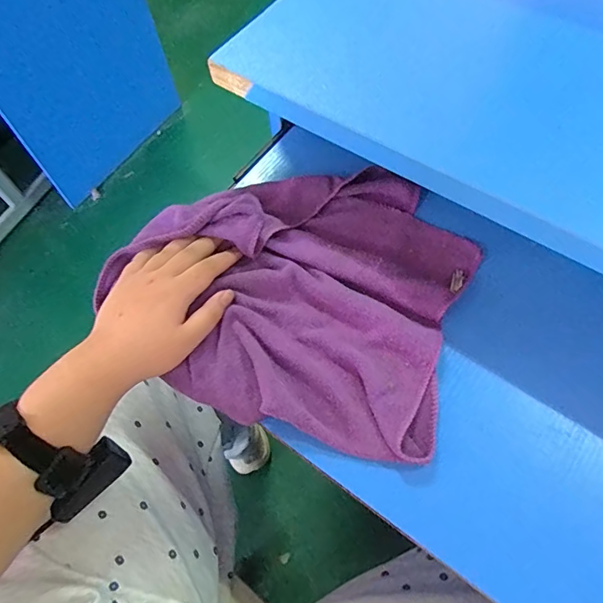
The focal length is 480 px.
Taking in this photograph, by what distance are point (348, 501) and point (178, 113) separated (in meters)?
1.20

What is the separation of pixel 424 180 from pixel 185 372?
0.25 metres

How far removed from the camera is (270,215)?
447 millimetres

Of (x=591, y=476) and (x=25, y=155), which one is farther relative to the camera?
(x=25, y=155)

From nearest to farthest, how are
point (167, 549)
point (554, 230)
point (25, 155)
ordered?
point (554, 230) < point (167, 549) < point (25, 155)

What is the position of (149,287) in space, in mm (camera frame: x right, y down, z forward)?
(-127, -12, 397)

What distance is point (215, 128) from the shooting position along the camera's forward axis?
140.7 cm

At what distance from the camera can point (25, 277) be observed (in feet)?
4.33

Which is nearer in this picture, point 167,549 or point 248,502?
point 167,549

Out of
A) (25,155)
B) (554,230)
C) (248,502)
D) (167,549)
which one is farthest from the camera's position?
(25,155)

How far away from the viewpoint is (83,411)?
37.0cm

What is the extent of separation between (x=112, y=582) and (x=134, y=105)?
4.675 ft

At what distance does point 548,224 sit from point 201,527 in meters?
0.42

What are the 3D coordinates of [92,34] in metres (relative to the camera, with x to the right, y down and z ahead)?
(-0.557, -0.714, 1.274)

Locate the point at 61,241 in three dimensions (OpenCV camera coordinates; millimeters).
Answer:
(-674, -169, 1340)

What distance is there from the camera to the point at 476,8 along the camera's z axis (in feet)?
1.49

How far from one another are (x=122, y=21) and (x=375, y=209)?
46.72 inches

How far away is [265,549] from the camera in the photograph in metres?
0.92

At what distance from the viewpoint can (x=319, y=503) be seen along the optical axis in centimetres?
94.0

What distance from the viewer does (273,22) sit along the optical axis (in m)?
0.43

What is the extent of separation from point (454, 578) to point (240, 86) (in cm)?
48.8

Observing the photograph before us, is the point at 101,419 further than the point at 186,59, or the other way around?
the point at 186,59

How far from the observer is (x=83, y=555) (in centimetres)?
41.1
